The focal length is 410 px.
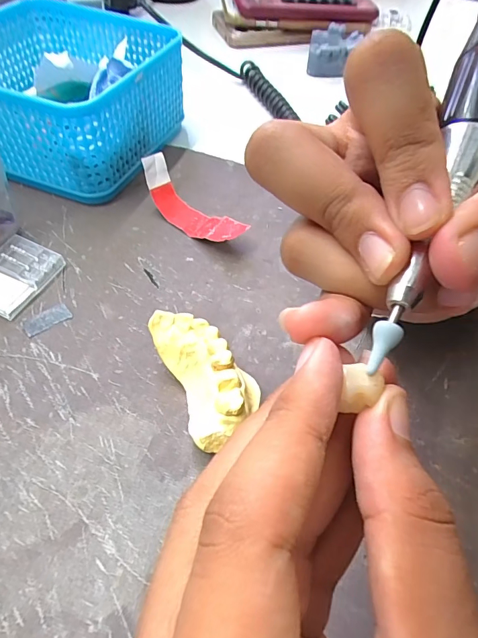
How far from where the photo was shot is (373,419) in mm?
87

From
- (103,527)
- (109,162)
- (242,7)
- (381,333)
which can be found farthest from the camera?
(242,7)

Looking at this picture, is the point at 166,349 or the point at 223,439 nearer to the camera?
the point at 223,439

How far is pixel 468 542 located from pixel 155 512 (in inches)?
4.96

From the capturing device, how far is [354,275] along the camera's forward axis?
0.348 feet

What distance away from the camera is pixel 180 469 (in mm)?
176

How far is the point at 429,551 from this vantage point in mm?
73

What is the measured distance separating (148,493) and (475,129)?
0.544ft

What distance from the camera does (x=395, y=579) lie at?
73mm

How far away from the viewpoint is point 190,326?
0.641ft

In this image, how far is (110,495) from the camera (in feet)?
0.549

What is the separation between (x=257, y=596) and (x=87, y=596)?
11.9cm

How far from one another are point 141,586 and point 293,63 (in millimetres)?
478

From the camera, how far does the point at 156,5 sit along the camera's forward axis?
48.5 cm

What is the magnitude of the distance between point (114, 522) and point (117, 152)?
0.208m

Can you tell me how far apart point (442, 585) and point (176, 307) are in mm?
178

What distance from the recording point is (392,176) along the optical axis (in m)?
0.096

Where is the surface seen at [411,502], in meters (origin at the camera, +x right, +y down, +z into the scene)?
(0.032, 0.034, 0.078)

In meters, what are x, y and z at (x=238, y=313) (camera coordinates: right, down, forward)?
(0.000, -0.003, 0.226)

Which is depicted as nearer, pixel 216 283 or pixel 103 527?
pixel 103 527

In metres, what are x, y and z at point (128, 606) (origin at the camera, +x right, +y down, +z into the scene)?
(-0.039, 0.101, 0.147)

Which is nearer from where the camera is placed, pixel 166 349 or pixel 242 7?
pixel 166 349

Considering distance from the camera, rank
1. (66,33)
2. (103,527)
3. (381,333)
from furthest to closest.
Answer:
(66,33)
(103,527)
(381,333)
